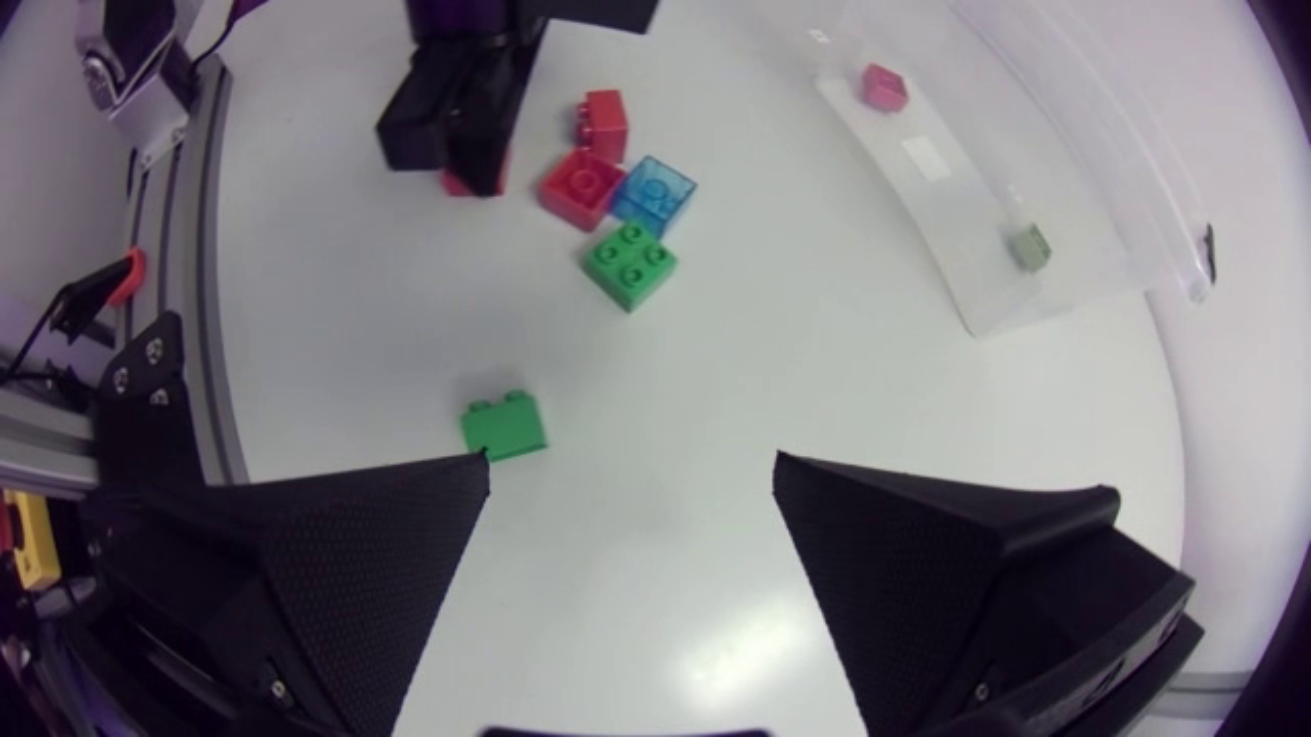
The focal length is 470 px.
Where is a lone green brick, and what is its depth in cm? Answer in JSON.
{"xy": [504, 426], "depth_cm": 17.6}
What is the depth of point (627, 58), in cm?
28.3
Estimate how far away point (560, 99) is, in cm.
26.4
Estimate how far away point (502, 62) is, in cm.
15.1
